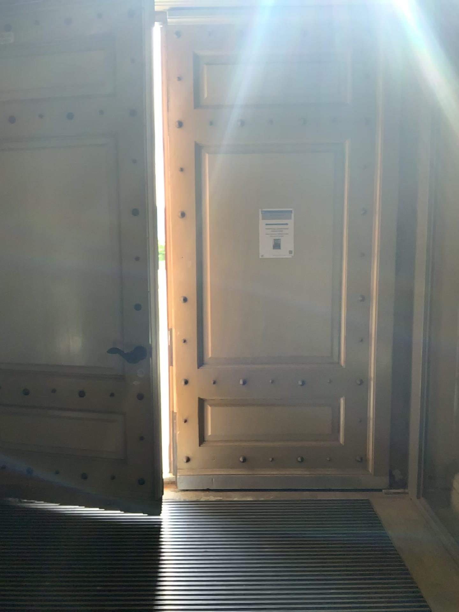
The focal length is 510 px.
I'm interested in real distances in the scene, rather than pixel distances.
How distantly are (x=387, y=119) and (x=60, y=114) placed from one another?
6.16ft

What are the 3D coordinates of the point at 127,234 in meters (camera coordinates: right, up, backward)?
(-0.56, 0.36, -2.83)

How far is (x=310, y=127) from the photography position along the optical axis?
3.04 m

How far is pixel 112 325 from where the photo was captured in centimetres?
292

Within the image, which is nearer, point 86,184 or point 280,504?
point 86,184

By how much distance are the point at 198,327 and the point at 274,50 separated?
5.62 ft

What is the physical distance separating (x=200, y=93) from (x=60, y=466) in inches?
94.2

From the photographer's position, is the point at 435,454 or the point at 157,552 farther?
the point at 435,454

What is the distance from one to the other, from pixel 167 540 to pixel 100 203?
1859 millimetres

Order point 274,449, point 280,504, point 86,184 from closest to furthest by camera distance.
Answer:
point 86,184, point 280,504, point 274,449

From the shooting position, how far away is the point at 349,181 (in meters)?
3.07

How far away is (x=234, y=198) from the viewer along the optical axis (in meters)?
3.10

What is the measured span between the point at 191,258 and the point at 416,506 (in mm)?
1996

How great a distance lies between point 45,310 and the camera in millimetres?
3018

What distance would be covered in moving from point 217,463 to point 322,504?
691mm

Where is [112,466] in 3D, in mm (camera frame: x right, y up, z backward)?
(-686, -986, -3023)

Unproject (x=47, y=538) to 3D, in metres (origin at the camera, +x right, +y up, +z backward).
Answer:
(-0.96, -1.27, -2.72)

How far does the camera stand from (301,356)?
3.20 metres

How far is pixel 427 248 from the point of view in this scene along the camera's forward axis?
290 centimetres

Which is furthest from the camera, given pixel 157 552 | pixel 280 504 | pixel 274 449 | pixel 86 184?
pixel 274 449

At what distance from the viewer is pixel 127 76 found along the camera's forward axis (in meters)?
2.73

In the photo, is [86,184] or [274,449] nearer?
[86,184]

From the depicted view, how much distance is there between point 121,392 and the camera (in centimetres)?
293
